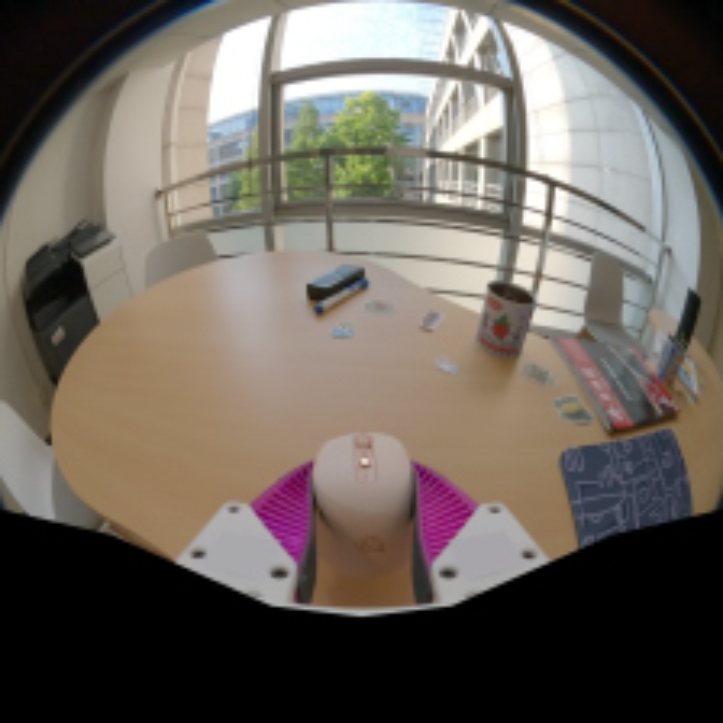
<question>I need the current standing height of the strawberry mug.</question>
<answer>3.2 inches</answer>
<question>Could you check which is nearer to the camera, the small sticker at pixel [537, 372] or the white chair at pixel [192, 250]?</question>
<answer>the small sticker</answer>
